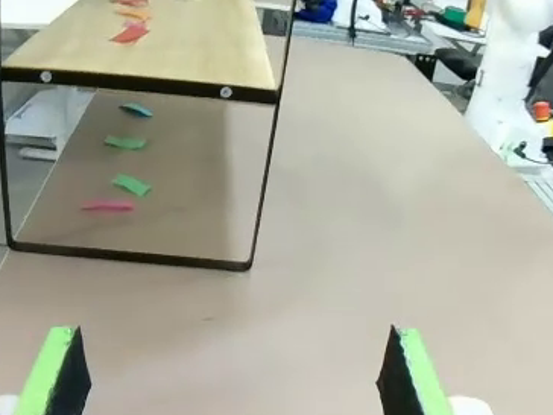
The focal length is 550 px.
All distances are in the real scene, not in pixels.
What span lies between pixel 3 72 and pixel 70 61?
50 mm

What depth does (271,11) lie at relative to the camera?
200.9 centimetres

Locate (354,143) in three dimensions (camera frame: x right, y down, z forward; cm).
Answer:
(10.4, -8.4, 72.4)

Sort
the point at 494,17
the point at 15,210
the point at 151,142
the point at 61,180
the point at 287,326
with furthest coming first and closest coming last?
the point at 15,210, the point at 494,17, the point at 151,142, the point at 61,180, the point at 287,326

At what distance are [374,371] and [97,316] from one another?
20.5 cm

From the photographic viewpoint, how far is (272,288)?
448 millimetres

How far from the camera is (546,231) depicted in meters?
0.608

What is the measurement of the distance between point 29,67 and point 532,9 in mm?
910

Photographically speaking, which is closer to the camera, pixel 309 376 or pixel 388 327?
pixel 309 376

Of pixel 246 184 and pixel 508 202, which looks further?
pixel 508 202

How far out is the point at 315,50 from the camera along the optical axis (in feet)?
3.615

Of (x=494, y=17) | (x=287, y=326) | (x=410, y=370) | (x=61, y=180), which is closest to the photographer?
(x=410, y=370)

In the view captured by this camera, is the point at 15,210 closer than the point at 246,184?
No

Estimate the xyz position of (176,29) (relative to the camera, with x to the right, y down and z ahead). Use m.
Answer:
(-0.089, -0.161, 0.477)

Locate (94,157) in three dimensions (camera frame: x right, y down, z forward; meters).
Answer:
(-0.199, -0.054, 0.583)

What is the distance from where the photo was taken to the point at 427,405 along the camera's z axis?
11.3cm

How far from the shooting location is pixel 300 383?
0.364 m

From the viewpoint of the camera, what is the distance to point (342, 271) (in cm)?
48.3

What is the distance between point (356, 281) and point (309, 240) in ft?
0.214

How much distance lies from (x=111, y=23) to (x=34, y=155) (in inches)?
78.35

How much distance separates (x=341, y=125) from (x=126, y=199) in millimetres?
360

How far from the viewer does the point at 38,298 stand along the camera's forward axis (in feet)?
1.267

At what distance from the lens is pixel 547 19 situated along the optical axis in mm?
926
